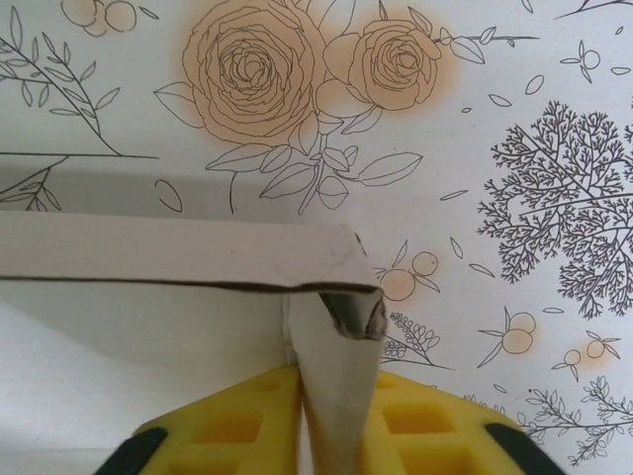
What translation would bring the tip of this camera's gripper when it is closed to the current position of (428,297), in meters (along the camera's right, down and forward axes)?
(0.034, -0.016, 0.032)

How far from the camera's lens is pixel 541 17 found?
117 millimetres

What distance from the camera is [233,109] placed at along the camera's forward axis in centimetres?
11.1

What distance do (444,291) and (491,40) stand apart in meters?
0.08

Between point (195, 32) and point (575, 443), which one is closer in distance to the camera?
point (195, 32)

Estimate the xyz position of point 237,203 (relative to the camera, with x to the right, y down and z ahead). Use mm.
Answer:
(-24, -10, 114)

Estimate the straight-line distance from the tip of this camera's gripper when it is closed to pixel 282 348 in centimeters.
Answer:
2.9

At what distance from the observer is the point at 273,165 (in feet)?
0.38

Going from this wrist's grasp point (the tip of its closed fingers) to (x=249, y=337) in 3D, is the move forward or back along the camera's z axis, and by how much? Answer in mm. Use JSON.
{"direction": "forward", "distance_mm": 25}

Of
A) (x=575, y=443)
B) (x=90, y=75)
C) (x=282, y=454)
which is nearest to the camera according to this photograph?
(x=282, y=454)

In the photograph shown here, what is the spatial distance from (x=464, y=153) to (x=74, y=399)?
14.3cm

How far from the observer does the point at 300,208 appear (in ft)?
0.38

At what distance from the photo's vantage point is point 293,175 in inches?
4.53

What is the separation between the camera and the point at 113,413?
12.0 centimetres

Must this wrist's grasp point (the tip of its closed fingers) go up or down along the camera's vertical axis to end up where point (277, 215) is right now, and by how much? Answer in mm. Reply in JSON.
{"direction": "up", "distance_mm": 42}

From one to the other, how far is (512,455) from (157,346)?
9.8 cm

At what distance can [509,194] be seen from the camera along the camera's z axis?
0.406ft

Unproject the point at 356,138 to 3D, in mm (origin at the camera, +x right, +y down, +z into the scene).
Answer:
(11, -30, 116)

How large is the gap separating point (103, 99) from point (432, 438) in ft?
0.38

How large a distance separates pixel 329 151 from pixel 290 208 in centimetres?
2.1

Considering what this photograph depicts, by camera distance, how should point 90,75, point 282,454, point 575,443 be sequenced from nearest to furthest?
1. point 282,454
2. point 90,75
3. point 575,443

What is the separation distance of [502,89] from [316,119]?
0.06 meters

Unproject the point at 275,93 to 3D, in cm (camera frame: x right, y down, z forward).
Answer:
(-1.3, -4.1, 11.1)

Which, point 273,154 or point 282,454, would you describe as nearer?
point 282,454

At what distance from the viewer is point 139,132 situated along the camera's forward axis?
10.9cm

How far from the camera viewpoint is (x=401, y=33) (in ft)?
0.37
